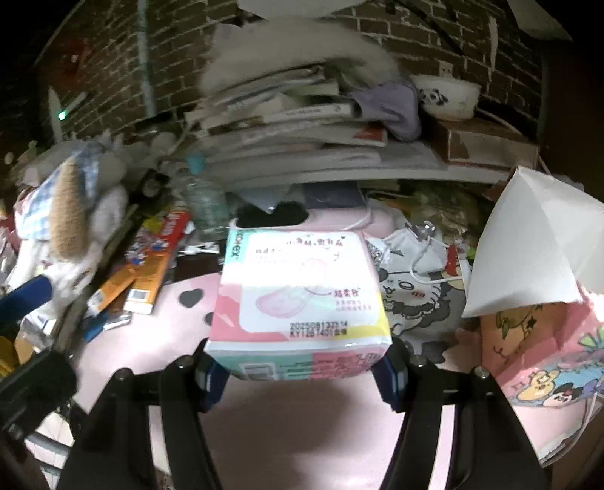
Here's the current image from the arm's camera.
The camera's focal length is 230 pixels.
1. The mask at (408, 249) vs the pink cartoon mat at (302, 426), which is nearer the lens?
The pink cartoon mat
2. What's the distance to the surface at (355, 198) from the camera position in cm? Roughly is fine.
About 29 cm
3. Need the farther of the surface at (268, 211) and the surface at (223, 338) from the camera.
The surface at (268, 211)
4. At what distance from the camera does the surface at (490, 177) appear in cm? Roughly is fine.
About 21 cm
